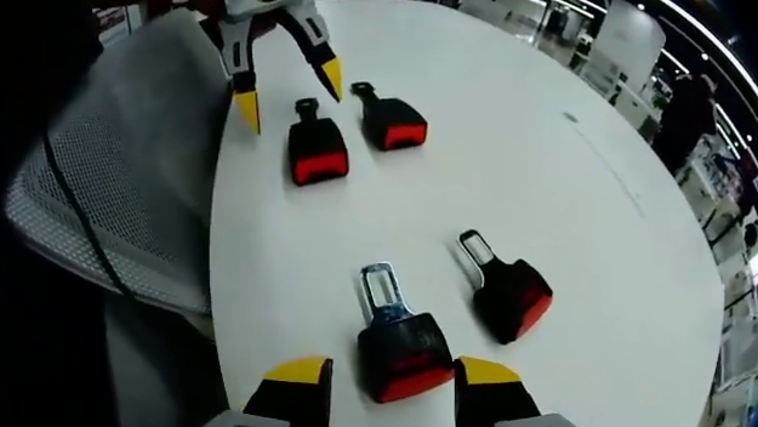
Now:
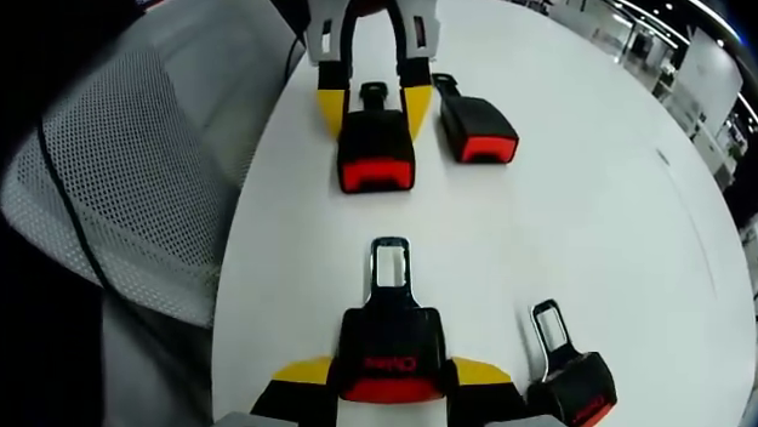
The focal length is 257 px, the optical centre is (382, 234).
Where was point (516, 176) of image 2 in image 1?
[432, 152]
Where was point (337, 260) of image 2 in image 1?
[303, 236]
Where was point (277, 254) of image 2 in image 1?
[254, 242]
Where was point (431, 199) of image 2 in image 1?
[365, 181]
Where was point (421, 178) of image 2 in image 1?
[354, 166]
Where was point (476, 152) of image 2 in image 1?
[395, 139]
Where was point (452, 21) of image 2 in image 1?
[366, 29]
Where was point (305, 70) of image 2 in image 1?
hidden
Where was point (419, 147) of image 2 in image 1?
[348, 143]
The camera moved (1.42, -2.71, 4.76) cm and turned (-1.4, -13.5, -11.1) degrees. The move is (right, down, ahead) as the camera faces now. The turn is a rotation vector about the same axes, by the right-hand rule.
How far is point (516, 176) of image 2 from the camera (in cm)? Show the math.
Match in image 1: (432, 152)
Lens distortion: too large to triangulate
Depth by eye ~ 19.0 cm
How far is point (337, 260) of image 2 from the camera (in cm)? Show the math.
Match in image 1: (303, 236)
Lens distortion: small
Corrected for the turn = (303, 236) rotated by (1.4, 13.5, 11.1) degrees = (367, 221)
Parallax in y = 221 - 260 = -39 px
Pixels from centre = 221 - 234 = -13 px
Depth = (focal length * move down - pixels from centre * move ahead) / parallax = (257 * (-2.71) - (-13) * 4.76) / (-39) = (-696.47 - (-61.88)) / (-39) = -634.59 / (-39) = 16.3 cm
